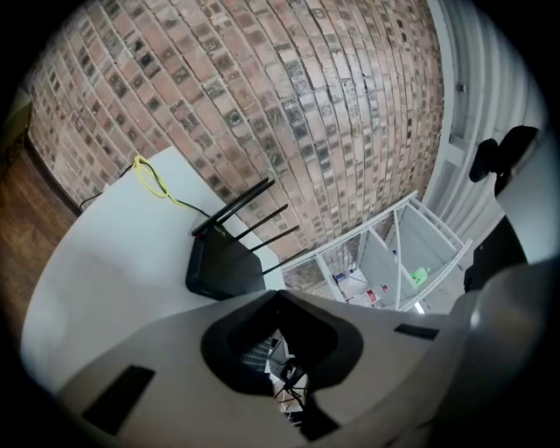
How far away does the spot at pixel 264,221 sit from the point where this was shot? 39.5 cm
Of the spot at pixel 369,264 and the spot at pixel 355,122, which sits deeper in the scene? the spot at pixel 369,264
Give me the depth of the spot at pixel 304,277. 135.4 cm
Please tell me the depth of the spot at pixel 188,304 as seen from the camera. 18.5 cm
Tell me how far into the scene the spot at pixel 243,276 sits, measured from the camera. 32.2 cm
